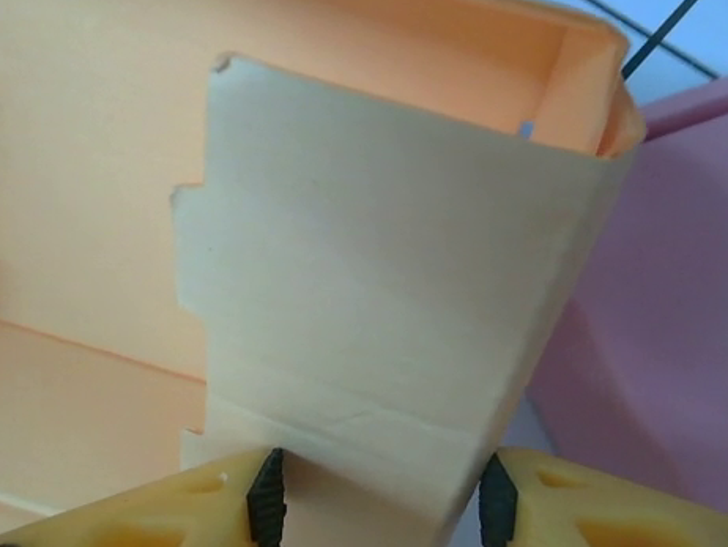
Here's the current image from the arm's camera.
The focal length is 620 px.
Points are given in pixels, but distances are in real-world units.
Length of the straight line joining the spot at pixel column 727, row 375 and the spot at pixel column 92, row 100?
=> Best guess: 13.6 cm.
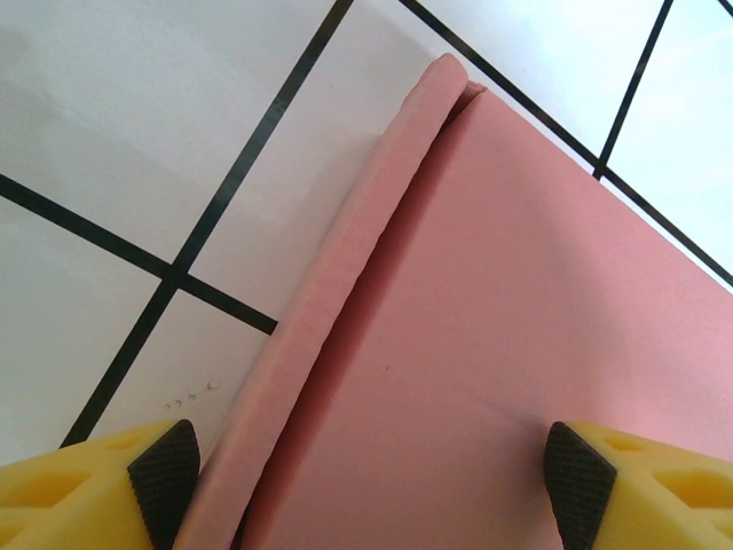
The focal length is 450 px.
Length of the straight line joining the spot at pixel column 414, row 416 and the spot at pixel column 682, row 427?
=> Best guess: 7.5 cm.
